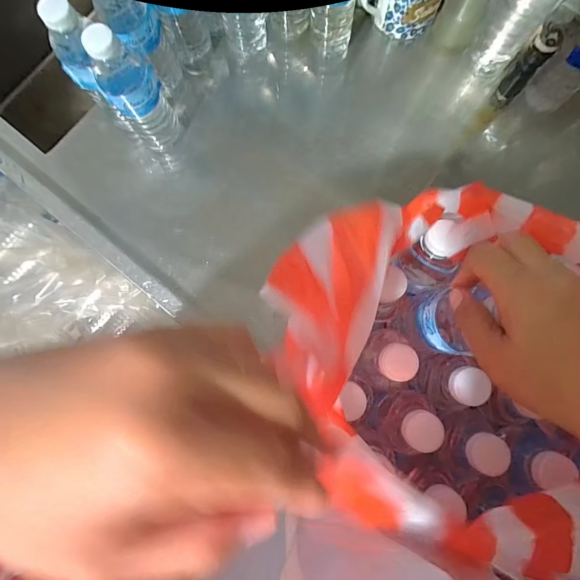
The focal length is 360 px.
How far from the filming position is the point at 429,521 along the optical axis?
0.653 feet

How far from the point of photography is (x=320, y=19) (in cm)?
47.8

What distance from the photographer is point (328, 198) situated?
0.489 meters

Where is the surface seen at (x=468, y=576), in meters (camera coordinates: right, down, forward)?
(0.117, 0.187, 0.233)

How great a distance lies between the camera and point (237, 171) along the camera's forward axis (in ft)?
1.669

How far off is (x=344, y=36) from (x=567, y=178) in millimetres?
406

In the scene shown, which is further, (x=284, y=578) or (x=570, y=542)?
(x=570, y=542)

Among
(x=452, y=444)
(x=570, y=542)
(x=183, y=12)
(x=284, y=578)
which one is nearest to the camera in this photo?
(x=284, y=578)

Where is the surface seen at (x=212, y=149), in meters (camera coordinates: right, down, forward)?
(-0.113, -0.203, 0.517)

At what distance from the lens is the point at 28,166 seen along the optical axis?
0.508m

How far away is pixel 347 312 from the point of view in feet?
0.610

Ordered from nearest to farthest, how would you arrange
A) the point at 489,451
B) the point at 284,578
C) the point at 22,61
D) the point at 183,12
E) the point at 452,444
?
the point at 284,578, the point at 489,451, the point at 452,444, the point at 183,12, the point at 22,61

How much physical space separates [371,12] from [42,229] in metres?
0.765

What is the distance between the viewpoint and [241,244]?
0.492 metres

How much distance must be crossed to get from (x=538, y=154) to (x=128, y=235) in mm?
628

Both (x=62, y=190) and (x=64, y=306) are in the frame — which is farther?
(x=64, y=306)

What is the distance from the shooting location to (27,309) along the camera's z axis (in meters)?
0.722

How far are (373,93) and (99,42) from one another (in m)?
0.424

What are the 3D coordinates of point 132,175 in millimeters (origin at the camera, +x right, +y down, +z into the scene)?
(-224, -162, 509)

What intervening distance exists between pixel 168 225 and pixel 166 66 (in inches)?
9.10

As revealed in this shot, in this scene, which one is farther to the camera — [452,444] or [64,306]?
[64,306]

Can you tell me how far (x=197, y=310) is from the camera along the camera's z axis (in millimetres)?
480

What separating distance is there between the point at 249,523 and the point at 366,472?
7.8cm
